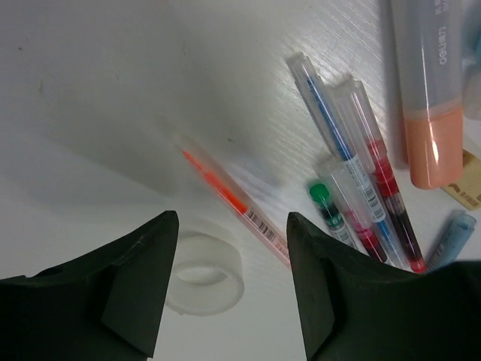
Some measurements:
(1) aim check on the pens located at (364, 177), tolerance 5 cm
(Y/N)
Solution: N
